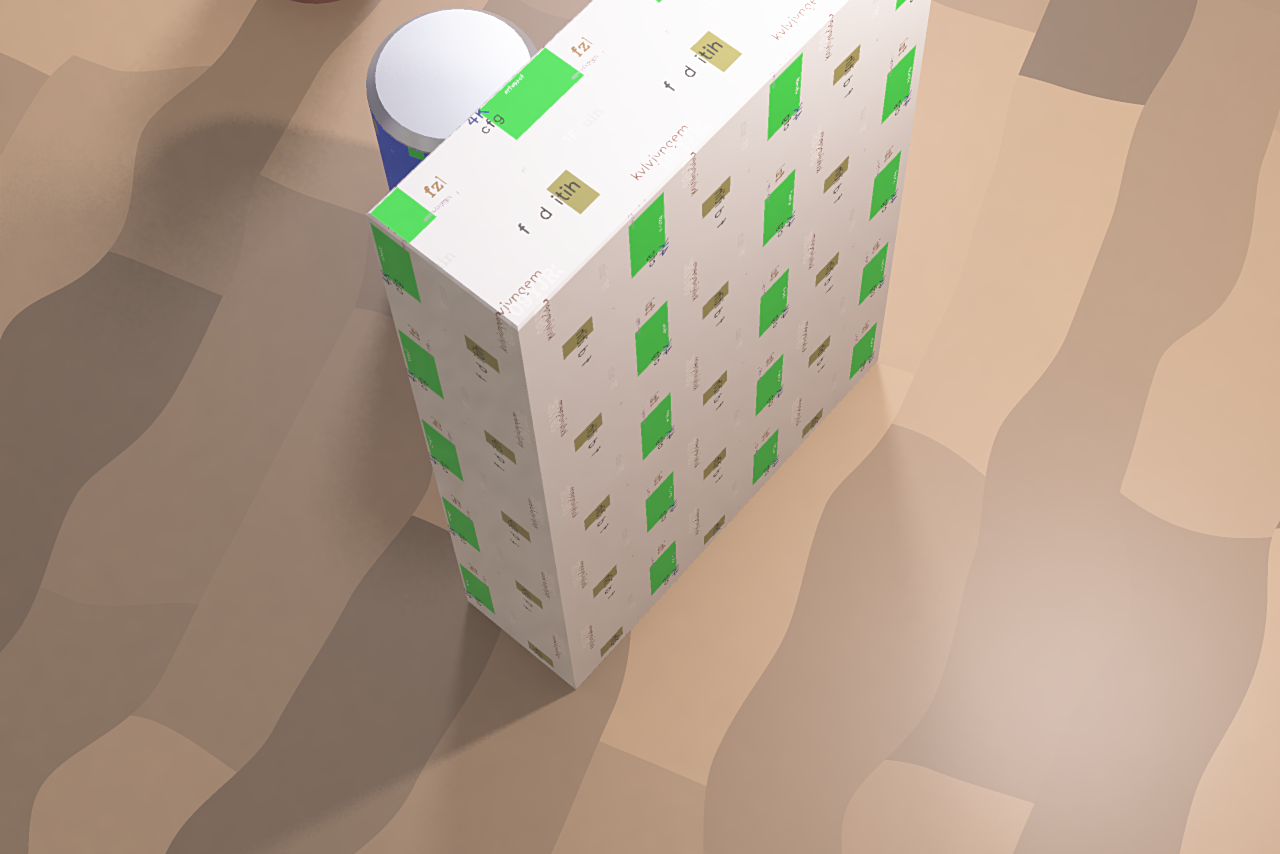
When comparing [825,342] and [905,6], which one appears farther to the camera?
[825,342]

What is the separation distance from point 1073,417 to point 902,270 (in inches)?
3.72

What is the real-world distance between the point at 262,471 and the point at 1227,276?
1.318 feet

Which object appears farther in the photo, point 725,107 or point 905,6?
point 905,6

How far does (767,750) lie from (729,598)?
0.063m

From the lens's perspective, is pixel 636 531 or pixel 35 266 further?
pixel 35 266

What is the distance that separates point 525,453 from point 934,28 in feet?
1.294

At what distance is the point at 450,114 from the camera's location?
2.656ft

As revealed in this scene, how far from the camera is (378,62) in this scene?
82.1 cm

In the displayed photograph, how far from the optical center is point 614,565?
78.0cm

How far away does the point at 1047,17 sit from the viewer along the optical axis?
97.0cm

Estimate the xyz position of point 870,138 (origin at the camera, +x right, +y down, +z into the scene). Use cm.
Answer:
(7.5, -9.4, 71.8)

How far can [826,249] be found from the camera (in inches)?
29.64

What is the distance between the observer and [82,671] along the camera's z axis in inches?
33.38

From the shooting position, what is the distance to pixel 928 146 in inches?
37.09

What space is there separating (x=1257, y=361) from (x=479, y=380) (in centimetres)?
39.0

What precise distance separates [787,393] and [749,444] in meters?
0.024

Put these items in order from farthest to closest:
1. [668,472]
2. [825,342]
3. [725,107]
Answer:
1. [825,342]
2. [668,472]
3. [725,107]

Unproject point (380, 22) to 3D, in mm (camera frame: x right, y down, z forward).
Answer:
(-115, -179, 979)

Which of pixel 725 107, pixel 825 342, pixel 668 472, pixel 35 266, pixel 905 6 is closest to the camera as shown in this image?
pixel 725 107

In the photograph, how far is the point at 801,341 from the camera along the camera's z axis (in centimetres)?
79.5

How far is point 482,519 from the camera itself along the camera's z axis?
0.751 m

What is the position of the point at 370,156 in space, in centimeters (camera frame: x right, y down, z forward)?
(-11.6, -11.6, 94.8)
